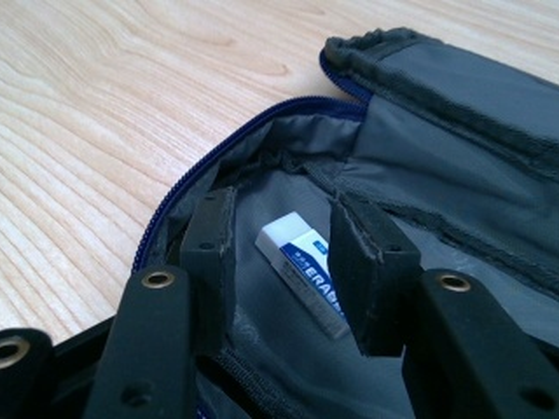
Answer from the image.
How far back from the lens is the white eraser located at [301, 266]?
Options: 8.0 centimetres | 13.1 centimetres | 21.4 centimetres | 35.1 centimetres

13.1 centimetres

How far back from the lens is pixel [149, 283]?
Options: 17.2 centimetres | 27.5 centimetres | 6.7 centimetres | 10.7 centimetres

6.7 centimetres

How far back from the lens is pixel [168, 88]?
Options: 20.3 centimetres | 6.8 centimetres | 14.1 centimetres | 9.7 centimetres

20.3 centimetres

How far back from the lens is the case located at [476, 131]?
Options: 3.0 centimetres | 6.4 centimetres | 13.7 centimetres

13.7 centimetres

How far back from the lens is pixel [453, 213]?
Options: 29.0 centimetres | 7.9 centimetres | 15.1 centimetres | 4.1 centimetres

15.1 centimetres

